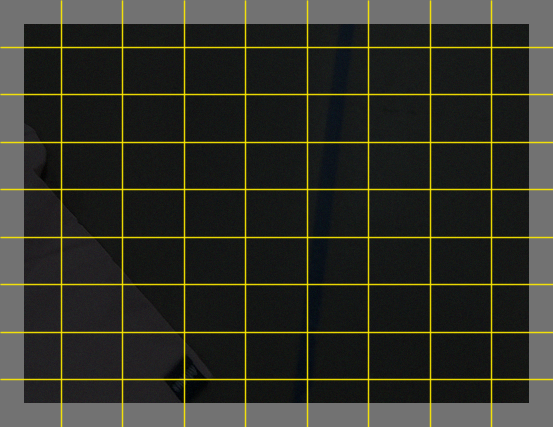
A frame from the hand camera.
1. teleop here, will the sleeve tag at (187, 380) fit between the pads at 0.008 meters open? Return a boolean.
False
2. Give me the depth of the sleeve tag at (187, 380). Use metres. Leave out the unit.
0.255
